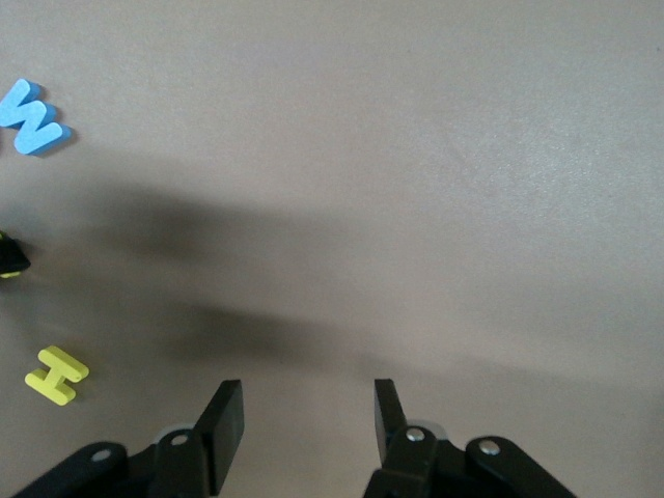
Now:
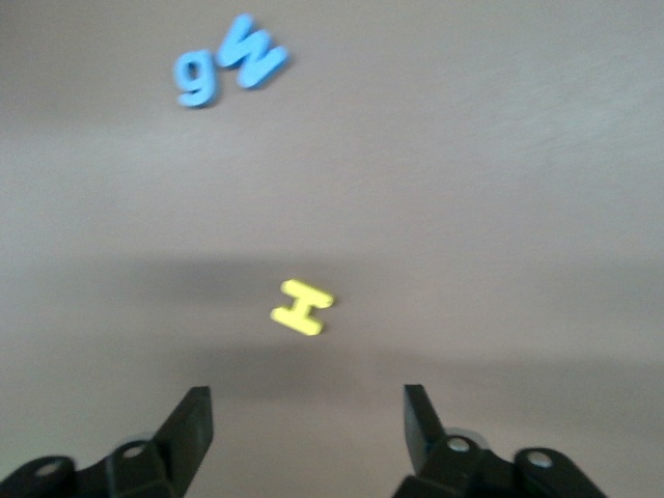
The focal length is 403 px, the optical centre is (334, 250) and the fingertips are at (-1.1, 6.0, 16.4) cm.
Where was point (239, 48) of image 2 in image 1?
[18, 111]
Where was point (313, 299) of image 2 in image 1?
[63, 373]
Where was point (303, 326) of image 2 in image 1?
[54, 395]
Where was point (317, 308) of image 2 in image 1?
[70, 381]
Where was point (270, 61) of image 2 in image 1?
[49, 134]
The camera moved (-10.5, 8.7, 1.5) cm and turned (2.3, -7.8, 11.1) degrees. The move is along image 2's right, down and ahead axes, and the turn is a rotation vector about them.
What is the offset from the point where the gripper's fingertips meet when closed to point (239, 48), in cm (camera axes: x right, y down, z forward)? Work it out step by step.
Match in image 1: (18, 111)
Lens distortion: small
Without the rotation = (18, 111) rotated by (-2.3, 7.8, -11.1) degrees = (84, 192)
Parallax in x = 84 - 239 = -155 px
Pixels from centre = 84 - 334 = -250 px
Depth = (focal length × move right - pixels from centre × move ahead) / parallax = (403 × (-10.5) - (-250) × 1.5) / (-155) = (-4231.5 - (-375)) / (-155) = -3856.5 / (-155) = 24.9 cm
Right of the camera ≈ -6.0 cm
Down from the camera ≈ -12.6 cm
From the fingertips = (right, down, depth) - fingertips = (-6.0, -12.6, 24.9) - (-1.1, 6.0, 16.4) = (-4.9, -18.6, 8.5) cm
Between the fingers? no
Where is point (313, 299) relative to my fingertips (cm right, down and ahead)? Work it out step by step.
Match in image 1: (63, 373)
Lens distortion: small
Without the rotation = (63, 373) rotated by (-2.3, 7.8, -11.1) degrees = (160, 423)
Parallax in x = 160 - 313 = -153 px
Pixels from centre = 160 - 334 = -174 px
Depth = (focal length × move right - pixels from centre × move ahead) / parallax = (403 × (-10.5) - (-174) × 1.5) / (-153) = (-4231.5 - (-261)) / (-153) = -3970.5 / (-153) = 26.0 cm
Right of the camera = (x - centre x) × depth / focal length = (313 - 334) × 26.0 / 403 = -1.4 cm
Down from the camera = (y - centre y) × depth / focal length = (299 - 250) × 26.0 / 403 = 3.2 cm
From the fingertips = (right, down, depth) - fingertips = (-1.4, 3.2, 26.0) - (-1.1, 6.0, 16.4) = (-0.3, -2.8, 9.6) cm
Between the fingers? no
